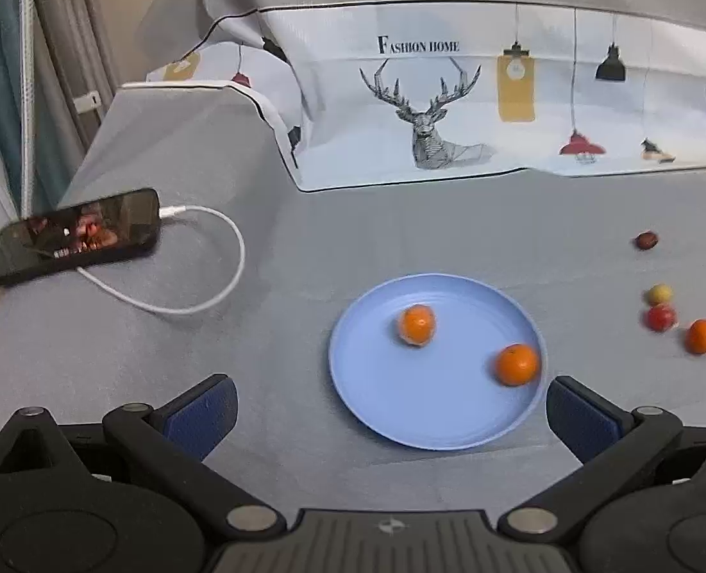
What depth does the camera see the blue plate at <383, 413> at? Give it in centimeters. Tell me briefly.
Looking through the camera, the blue plate at <383, 413> is about 40.5 cm away.

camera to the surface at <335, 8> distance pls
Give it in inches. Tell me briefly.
Along the camera's viewing axis, the surface at <335, 8> is 24.4 in out.

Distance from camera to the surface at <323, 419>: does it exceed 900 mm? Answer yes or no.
no

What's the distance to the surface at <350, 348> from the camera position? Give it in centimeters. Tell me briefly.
From the lens, the surface at <350, 348> is about 44.7 cm away.

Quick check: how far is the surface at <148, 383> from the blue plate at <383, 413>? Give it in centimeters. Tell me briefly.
The distance of the surface at <148, 383> from the blue plate at <383, 413> is about 19.9 cm.

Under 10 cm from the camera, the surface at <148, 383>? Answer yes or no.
no

